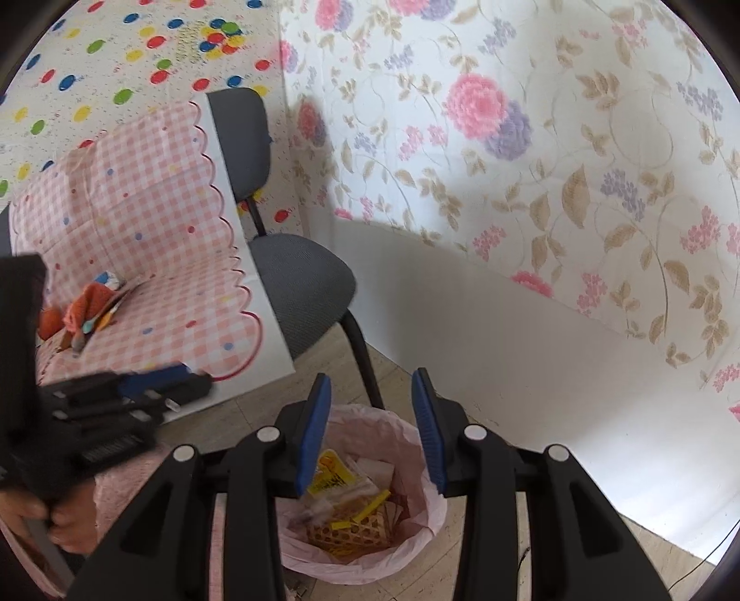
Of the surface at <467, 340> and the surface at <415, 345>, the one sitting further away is the surface at <415, 345>.
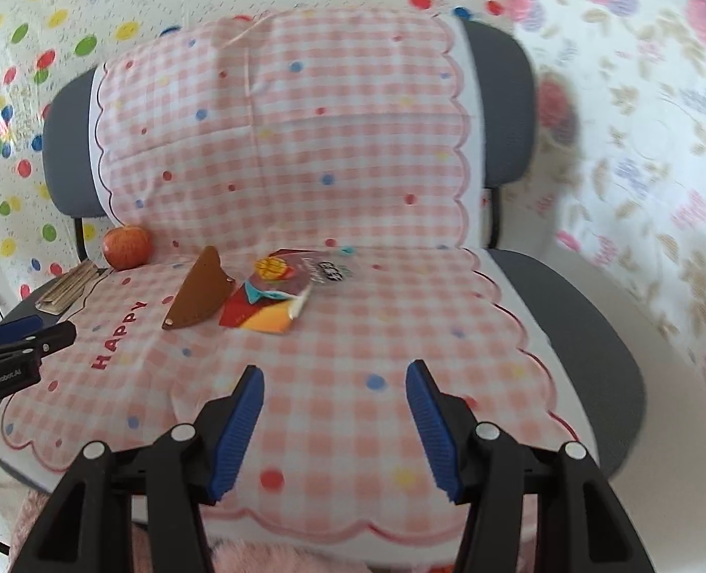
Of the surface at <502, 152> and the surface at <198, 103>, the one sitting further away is the surface at <502, 152>.
